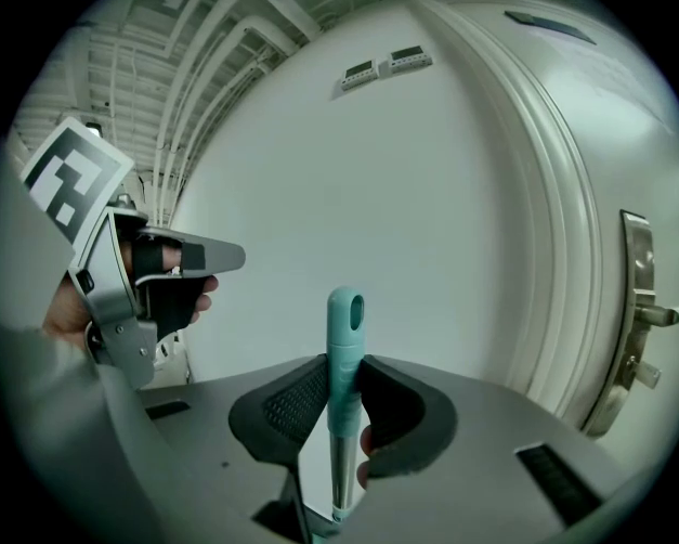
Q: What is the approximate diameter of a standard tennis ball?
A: A standard tennis ball is approximately 6.7 centimetres in diameter.
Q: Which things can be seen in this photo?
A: A held pole, two gripper devices, a black-and-white marker, a person's hand, a door with a metal handle, two small wall-mounted devices, a wall and ceiling pipes are in view.
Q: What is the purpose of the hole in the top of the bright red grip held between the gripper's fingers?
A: The grip is teal, not red; the hole is likely for hanging.
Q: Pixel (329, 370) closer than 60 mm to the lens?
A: No.
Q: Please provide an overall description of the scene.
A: The photo is a wide-angle view of an indoor space with a plain pale wall, a door to the right, and exposed pipes along the ceiling to the left. In the foreground, a gripper with dark textured fingers holds an upright pole, while a hand at the left operates another gripper device that carries a black-and-white marker.
